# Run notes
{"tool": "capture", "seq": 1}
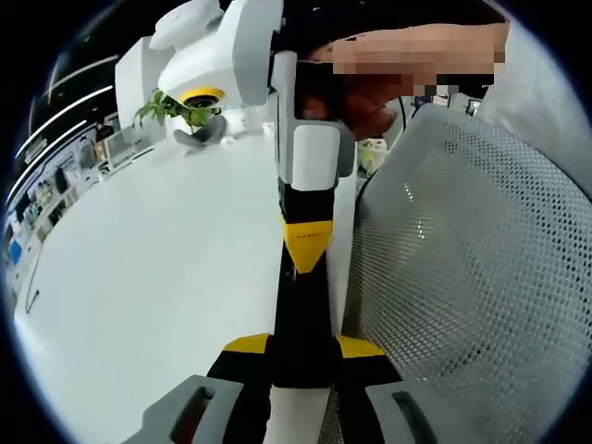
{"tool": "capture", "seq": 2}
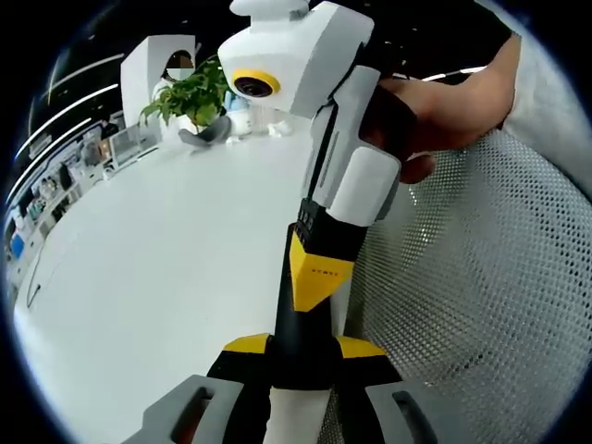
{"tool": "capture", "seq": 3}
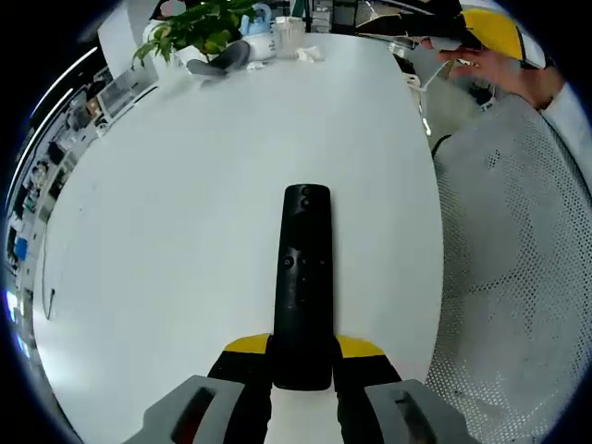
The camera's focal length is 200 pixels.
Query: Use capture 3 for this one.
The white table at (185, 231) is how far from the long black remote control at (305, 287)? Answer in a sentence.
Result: The straight-line distance between the long black remote control at (305, 287) and the white table at (185, 231) is 0.126 metres.
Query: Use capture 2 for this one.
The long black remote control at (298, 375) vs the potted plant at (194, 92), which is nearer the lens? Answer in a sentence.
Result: Comparing the long black remote control at (298, 375) and the potted plant at (194, 92), the smaller distance from the camera belongs to the long black remote control.
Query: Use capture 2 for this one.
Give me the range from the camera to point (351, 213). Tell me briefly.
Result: Looking through the camera, point (351, 213) is about 0.071 metres away.
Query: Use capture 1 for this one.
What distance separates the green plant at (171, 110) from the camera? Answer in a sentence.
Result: Looking through the camera, the green plant at (171, 110) is about 0.401 metres away.
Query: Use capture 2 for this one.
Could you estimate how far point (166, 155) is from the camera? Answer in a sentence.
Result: From where the picture was taken, point (166, 155) is about 0.504 metres away.
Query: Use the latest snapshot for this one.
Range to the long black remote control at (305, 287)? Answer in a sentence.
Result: The camera is separated from the long black remote control at (305, 287) by 0.112 metres.
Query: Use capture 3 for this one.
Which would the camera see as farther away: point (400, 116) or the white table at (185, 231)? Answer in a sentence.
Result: When point (400, 116) and the white table at (185, 231) are compared by camera distance, the farther is point (400, 116).
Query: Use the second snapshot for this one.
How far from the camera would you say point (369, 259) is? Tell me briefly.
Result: Point (369, 259) sits 0.179 metres from the camera.
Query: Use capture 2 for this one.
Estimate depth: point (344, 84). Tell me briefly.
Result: The distance between the lens and point (344, 84) is 0.063 metres.
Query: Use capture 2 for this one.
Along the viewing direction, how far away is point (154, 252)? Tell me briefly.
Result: Point (154, 252) lies at roughly 0.181 metres from the camera.
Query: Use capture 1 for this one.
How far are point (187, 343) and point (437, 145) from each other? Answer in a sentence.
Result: The segment joining point (187, 343) and point (437, 145) has a length of 0.260 metres.
